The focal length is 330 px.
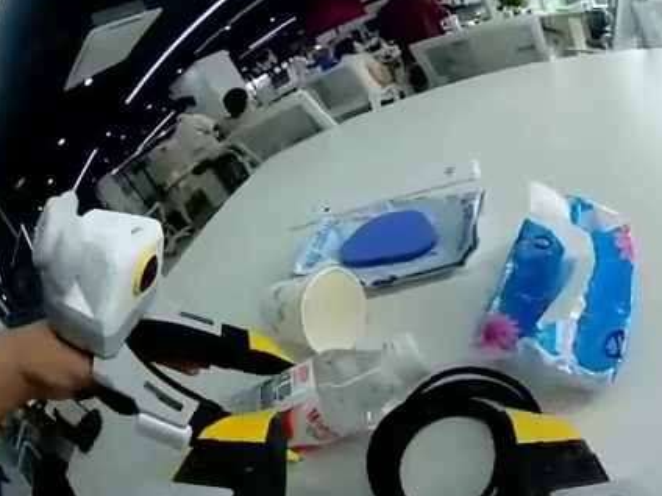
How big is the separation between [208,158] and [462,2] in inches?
163.27

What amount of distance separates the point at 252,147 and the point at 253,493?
1.305m

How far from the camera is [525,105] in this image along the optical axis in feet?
1.626

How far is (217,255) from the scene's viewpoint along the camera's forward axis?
68.4 centimetres

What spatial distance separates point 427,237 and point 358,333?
0.114m

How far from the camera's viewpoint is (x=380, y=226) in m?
0.373

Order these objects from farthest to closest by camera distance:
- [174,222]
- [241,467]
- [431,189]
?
1. [174,222]
2. [431,189]
3. [241,467]

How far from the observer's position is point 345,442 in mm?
218

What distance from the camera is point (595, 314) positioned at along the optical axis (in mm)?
159

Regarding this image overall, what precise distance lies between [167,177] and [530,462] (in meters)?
5.415

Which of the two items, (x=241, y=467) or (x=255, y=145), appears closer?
(x=241, y=467)

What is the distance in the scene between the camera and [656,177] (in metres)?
0.219

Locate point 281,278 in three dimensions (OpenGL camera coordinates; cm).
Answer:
(-6.8, -4.1, -45.1)

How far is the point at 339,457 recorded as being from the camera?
210 millimetres

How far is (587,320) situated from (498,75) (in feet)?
2.655

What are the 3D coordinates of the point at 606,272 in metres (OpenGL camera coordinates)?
(0.190, -0.014, -0.173)

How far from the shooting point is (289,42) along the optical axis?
3.112m

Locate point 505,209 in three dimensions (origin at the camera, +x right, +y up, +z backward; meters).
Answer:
(0.182, 0.043, -0.315)

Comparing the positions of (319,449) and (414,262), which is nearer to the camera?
(319,449)

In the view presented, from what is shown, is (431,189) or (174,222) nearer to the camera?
(431,189)

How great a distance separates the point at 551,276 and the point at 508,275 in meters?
0.040

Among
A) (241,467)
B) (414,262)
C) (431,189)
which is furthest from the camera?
(431,189)

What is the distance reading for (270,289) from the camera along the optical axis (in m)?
0.324
